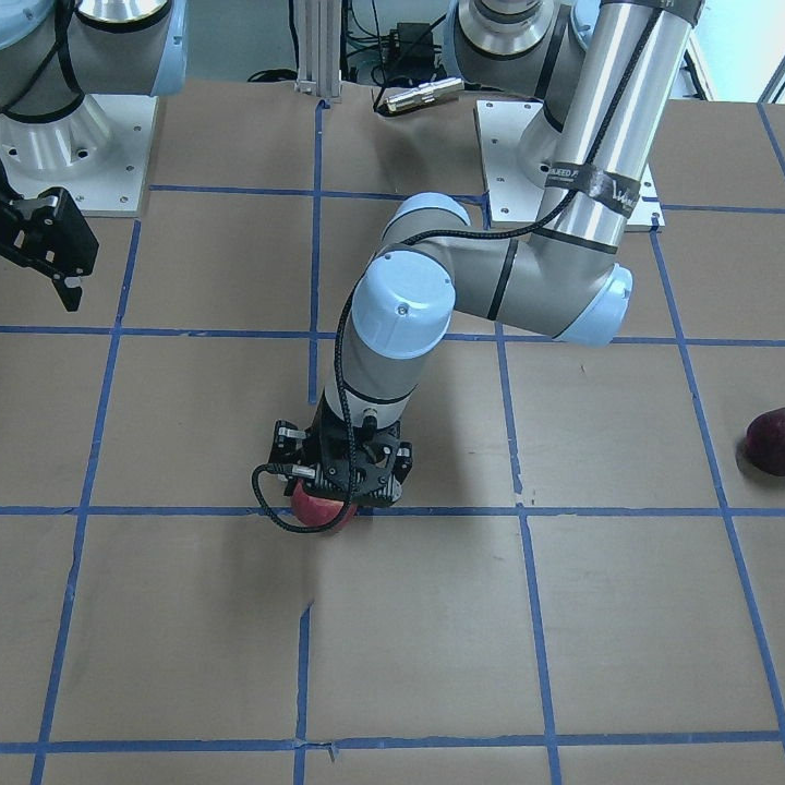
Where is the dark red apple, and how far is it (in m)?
(780, 442), 0.850 m
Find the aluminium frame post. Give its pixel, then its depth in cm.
(316, 23), 109.0 cm
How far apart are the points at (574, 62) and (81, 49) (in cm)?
60.1
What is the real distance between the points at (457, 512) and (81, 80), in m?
0.70
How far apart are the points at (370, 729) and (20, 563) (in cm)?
40.5
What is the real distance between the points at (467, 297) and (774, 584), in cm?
49.7
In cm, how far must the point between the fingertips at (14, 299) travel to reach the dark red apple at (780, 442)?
78.8
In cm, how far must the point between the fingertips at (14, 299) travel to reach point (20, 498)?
34.3
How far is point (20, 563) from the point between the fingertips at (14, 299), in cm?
35.2
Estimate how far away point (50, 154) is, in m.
1.04
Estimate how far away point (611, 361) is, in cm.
97.5
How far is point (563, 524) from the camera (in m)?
0.86
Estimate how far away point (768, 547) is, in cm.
85.9
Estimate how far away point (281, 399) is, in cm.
92.0
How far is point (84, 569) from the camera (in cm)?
80.3
